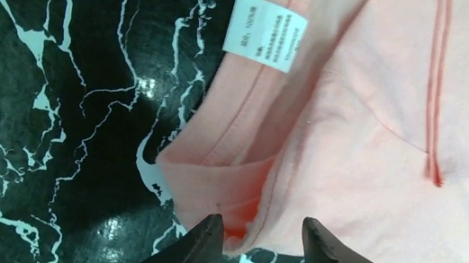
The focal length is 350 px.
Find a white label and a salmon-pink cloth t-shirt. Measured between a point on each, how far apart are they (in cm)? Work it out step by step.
White label: at (266, 31), depth ≈ 15.6 cm
Salmon-pink cloth t-shirt: at (404, 132), depth ≈ 21.7 cm
Difference across the image ≈ 9.3 cm
Depth difference = 21.7 - 15.6 = 6.1 cm
Total distance = √(difference across the image² + depth difference²) = √(9.3² + 6.1²) = 11.1 cm
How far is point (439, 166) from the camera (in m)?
0.244
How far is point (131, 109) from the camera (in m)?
0.141
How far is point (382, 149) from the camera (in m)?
0.210
